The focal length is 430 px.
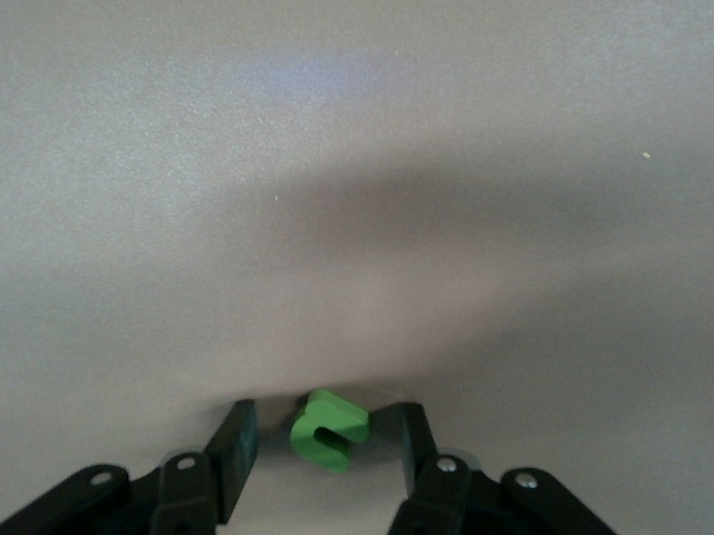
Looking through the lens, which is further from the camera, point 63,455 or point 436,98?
point 63,455

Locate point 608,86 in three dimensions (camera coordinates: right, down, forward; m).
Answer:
(0.076, -0.056, 0.130)

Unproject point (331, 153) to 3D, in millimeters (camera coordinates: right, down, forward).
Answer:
(-9, -36, 135)

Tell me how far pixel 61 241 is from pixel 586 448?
7.77 inches

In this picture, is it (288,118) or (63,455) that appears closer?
(288,118)

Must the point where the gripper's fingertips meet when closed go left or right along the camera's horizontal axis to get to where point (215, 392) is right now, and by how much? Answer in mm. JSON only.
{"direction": "left", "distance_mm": 40}

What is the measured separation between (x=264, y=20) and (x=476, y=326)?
0.117m

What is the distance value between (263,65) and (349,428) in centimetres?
12.1

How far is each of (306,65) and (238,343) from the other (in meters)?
0.093

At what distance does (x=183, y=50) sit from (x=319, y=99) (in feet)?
0.140

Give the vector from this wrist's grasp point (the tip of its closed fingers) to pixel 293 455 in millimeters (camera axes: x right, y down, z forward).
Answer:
(-13, 9, -5)

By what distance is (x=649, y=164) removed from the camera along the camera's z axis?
0.135 meters

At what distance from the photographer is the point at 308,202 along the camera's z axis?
138 millimetres

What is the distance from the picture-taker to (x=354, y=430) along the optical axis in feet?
0.488

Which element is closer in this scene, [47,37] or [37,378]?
[47,37]

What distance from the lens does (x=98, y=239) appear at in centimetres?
14.0

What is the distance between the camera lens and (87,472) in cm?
10.9

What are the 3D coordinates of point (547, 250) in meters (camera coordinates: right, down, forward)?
(0.062, -0.006, 0.141)

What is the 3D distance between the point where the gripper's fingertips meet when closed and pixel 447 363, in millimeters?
51

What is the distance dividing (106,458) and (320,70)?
0.514 feet

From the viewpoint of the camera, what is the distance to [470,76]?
13.0 cm

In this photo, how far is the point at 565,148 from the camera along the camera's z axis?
13.4cm

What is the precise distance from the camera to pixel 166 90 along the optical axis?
0.428ft

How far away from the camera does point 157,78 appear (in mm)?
130

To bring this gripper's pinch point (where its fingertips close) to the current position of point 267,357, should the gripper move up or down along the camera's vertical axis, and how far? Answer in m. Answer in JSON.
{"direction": "up", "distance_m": 0.029}
